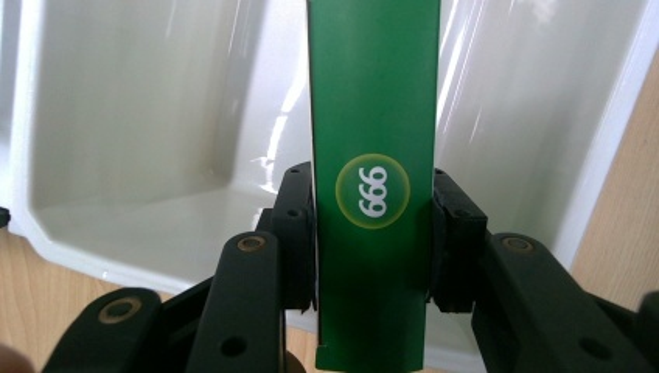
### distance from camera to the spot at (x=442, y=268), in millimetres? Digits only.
82

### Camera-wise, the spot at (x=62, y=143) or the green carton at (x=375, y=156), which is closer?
green carton at (x=375, y=156)

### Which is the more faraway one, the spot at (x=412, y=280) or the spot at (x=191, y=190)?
spot at (x=191, y=190)

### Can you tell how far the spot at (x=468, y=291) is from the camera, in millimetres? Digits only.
83

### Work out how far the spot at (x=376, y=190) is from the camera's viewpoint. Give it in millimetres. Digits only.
83

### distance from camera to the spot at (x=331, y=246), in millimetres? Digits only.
87

